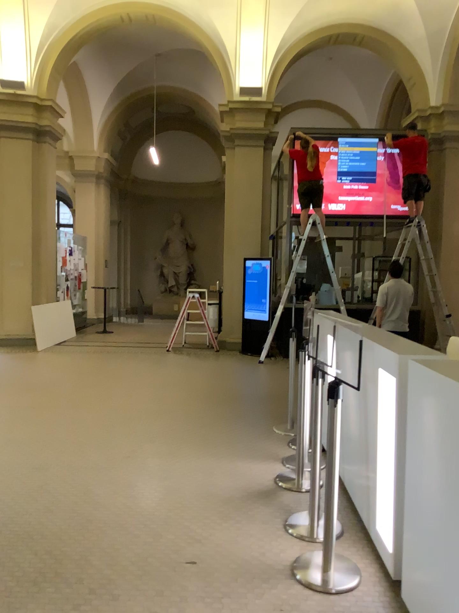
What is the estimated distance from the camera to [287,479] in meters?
3.54

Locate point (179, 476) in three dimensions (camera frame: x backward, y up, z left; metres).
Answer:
(-3.69, -1.26, 0.37)

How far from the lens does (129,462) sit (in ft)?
13.0

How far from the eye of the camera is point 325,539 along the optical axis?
247 cm

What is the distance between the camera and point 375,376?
273 cm

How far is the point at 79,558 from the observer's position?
265cm

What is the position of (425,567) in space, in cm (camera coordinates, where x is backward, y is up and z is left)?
(-200, -104, -77)

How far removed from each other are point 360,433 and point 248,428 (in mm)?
1972

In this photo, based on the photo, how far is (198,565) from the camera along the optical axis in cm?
261

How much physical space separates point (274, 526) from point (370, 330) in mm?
1306

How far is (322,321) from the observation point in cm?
300

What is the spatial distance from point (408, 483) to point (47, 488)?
2.46m

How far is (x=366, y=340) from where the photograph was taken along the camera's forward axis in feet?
9.27

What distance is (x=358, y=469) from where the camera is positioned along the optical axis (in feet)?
10.0

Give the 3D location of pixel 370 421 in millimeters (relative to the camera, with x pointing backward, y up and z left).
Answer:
(-2818, -651, -782)
